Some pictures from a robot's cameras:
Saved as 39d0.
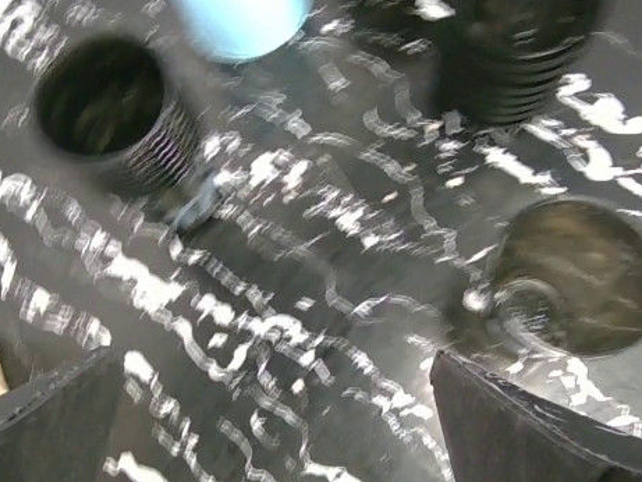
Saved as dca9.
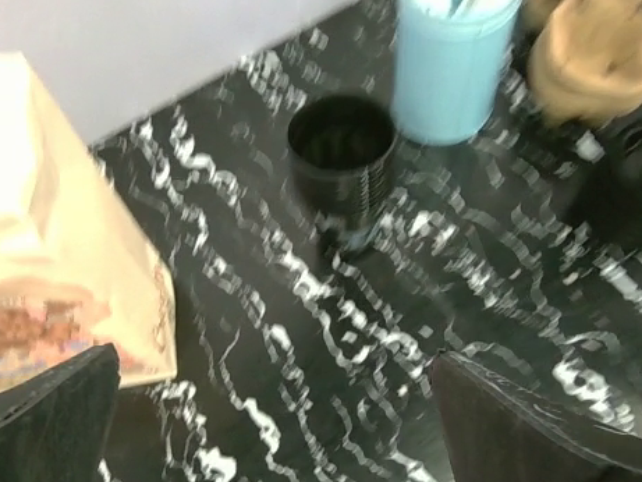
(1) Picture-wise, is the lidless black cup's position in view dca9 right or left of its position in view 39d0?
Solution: right
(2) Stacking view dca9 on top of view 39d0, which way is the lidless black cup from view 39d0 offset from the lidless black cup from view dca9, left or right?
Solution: left
